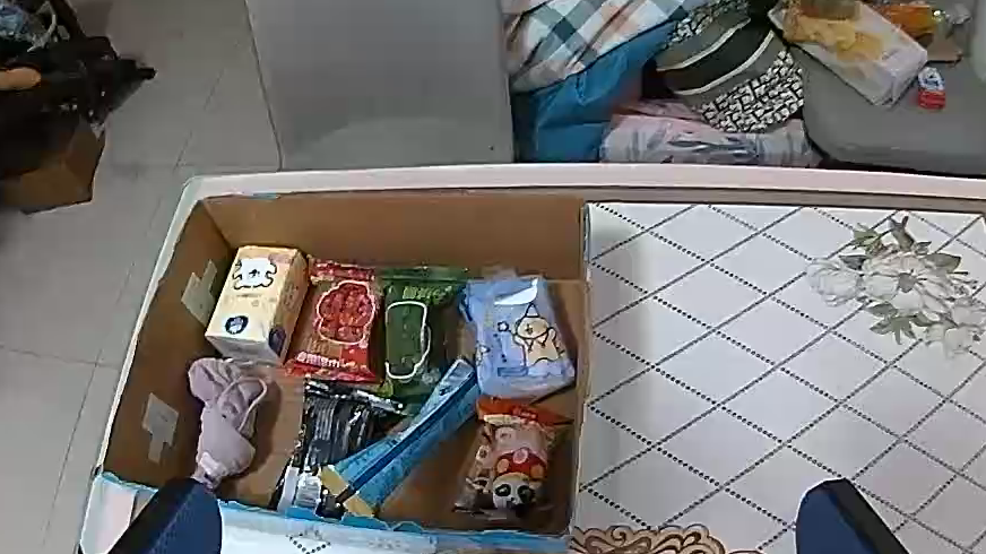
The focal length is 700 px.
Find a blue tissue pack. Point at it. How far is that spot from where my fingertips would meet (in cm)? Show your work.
Where the fingertips would meet: at (509, 479), depth ≈ 12.9 cm
Blue tissue pack: at (517, 335), depth ≈ 51.3 cm
Ahead = object depth - fingertip depth = 51.3 - 12.9 = 38.4 cm
Right of the fingertips ≈ 0.9 cm
Down from the fingertips ≈ -0.1 cm
Straight-line distance = sqrt(ahead^2 + right^2 + down^2) = sqrt(38.4^2 + 0.9^2 + (-0.1)^2) = 38.4 cm
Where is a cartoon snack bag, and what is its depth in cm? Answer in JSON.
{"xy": [511, 456], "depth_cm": 46.6}
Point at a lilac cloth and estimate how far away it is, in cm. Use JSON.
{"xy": [226, 415], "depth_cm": 50.0}
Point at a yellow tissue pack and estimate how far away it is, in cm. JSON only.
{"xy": [261, 288], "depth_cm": 55.2}
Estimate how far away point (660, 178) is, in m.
0.633
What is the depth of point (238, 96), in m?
1.809
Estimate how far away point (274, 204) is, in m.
0.538
